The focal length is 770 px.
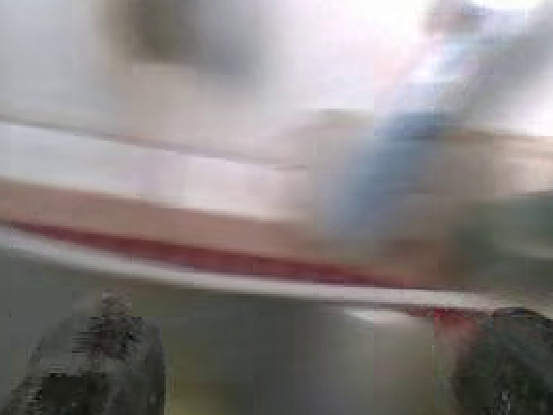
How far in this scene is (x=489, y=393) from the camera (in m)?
0.095

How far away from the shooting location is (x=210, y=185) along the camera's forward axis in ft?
1.615

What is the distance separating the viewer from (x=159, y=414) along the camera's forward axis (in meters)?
0.093

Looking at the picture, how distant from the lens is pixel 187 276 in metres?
0.410

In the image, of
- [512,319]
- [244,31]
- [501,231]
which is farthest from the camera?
[244,31]

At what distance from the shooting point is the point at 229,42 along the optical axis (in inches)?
18.21

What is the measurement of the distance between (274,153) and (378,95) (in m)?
0.075

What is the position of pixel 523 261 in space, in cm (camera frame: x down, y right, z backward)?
(3.0, 13.4, -41.5)

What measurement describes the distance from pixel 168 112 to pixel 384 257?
0.158m

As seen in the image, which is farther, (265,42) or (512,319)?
(265,42)

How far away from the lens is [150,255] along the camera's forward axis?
16.42 inches

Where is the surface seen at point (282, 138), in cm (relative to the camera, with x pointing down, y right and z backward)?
(-4.3, 0.3, -49.0)

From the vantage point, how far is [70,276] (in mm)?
400

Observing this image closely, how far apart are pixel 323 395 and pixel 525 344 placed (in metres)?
0.372

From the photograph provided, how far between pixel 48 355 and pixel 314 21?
41.1 centimetres

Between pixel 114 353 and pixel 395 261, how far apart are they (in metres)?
0.393

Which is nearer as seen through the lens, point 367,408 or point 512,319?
point 512,319

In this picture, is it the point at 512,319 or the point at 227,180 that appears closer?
the point at 512,319

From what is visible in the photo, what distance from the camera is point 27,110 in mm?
456

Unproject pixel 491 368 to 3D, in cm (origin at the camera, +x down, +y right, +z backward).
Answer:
(2.0, 2.7, -9.4)

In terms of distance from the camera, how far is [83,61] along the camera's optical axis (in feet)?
1.481

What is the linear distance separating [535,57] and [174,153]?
0.237 m

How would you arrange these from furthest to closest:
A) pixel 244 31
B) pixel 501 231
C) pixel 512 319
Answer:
1. pixel 244 31
2. pixel 501 231
3. pixel 512 319
